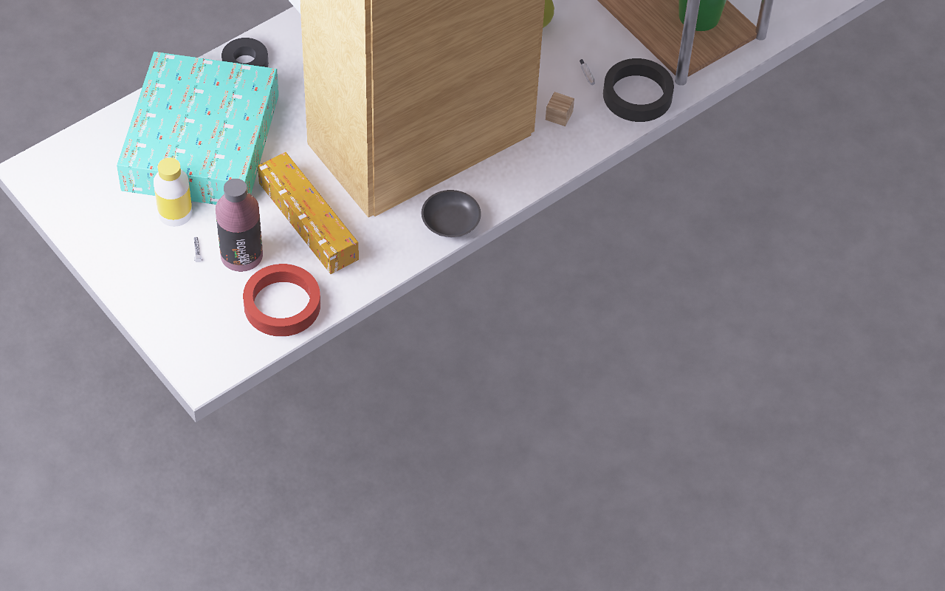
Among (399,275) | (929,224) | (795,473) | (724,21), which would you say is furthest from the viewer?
(929,224)

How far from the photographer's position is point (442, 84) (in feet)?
9.30

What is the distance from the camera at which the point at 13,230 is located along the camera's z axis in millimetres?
3935

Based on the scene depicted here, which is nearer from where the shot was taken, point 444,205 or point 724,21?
point 444,205

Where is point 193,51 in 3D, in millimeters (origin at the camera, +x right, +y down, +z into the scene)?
(-544, -475, 4200)

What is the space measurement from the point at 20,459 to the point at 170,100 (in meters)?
0.92

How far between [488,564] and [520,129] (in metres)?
0.86

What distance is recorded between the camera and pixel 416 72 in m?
2.78

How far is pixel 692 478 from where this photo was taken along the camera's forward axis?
3.67m

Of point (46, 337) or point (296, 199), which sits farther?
point (46, 337)

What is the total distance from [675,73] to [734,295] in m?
0.85

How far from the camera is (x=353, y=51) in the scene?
2723 millimetres

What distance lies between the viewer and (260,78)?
3028mm

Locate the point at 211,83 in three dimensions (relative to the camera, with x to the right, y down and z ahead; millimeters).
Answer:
(-365, -297, 3020)

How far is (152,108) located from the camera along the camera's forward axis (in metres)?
2.99

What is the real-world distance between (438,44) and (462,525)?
3.595 feet

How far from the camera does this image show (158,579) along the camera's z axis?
11.574 feet
